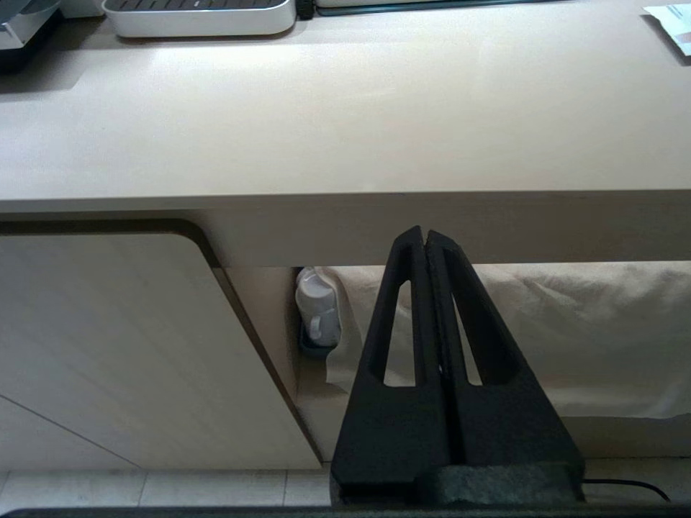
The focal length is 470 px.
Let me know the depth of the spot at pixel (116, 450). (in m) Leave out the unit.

0.971

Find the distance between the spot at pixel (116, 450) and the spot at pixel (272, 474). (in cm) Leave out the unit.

33.3

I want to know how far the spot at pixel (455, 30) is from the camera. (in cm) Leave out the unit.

47.6

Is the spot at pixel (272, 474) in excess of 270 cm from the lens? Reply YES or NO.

NO.

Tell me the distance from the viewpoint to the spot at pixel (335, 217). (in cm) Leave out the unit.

36.9

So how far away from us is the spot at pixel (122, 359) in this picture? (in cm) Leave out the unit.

59.3

